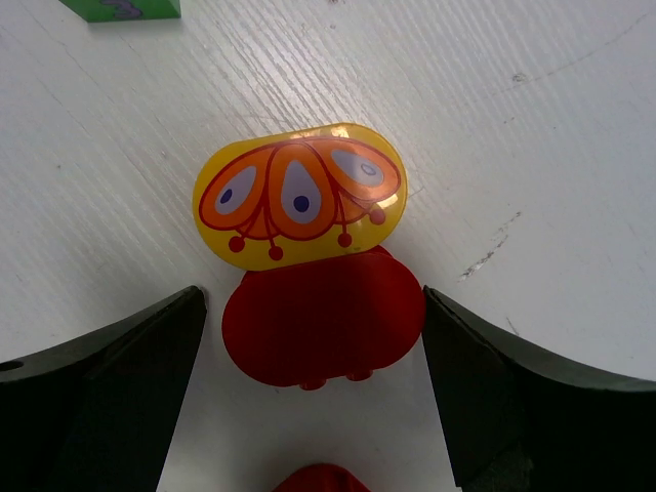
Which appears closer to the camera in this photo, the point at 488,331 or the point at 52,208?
the point at 488,331

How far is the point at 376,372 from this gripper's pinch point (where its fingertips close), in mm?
43

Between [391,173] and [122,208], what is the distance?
0.321 feet

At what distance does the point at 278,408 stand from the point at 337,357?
0.053 meters

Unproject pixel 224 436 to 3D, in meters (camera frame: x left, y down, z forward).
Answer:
(0.042, 0.075, 0.163)

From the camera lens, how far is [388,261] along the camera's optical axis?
0.123 m

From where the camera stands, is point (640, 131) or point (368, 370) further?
point (640, 131)

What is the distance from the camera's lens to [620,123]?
151 mm

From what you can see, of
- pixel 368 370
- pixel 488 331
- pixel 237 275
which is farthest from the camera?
pixel 237 275

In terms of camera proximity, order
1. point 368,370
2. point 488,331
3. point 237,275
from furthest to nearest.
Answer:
1. point 237,275
2. point 368,370
3. point 488,331

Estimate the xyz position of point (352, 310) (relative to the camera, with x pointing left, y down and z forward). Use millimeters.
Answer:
(-7, 18, 124)

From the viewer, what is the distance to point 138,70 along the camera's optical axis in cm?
13.8

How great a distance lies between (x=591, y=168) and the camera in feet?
0.504

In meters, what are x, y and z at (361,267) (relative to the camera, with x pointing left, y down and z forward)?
(-0.010, 0.005, 0.122)

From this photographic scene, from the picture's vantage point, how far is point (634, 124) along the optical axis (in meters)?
0.152

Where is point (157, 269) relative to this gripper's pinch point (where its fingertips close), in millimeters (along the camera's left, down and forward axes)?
(58, -10, 1)

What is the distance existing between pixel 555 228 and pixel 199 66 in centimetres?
14.6

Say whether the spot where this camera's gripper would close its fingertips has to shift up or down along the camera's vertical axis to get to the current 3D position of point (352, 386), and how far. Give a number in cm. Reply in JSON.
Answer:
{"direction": "down", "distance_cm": 3.8}

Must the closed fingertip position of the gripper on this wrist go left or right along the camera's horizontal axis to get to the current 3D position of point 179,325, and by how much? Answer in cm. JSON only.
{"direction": "left", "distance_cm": 4.0}

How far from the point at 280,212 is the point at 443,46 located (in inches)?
3.42

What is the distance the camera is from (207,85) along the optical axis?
0.140 metres

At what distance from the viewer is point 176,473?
16.4 cm

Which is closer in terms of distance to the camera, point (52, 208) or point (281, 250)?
point (281, 250)

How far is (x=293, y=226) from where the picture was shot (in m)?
0.119

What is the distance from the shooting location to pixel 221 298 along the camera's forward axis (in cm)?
15.3

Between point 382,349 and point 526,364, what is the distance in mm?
53
